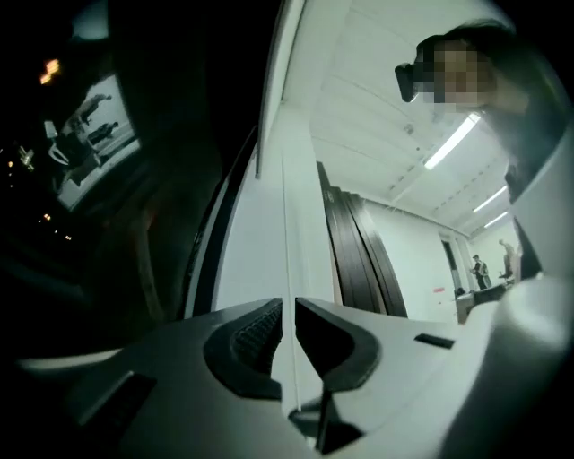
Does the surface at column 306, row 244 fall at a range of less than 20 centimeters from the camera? no
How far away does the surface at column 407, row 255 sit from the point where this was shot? about 185.1 centimeters
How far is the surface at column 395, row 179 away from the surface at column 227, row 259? about 265.5 centimeters
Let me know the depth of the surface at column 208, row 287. about 20.4 centimeters
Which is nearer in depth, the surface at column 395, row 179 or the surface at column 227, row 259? the surface at column 227, row 259
